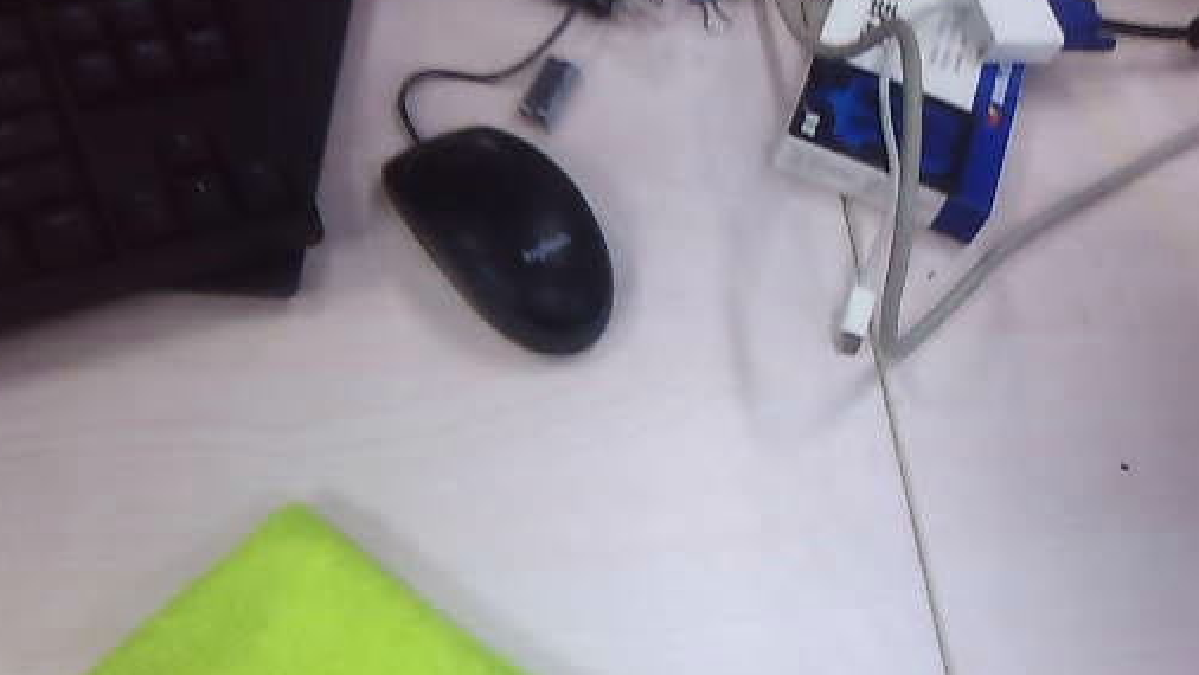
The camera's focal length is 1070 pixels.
the black mouse width, estimated	6.1 cm
the black mouse longest dimension	10.3 cm
depth to the black keyboard	37.4 cm
which farther the black mouse vs the blue box	the blue box
3D dist the black keyboard at (91,119) to the black mouse at (501,238)	14.4 cm
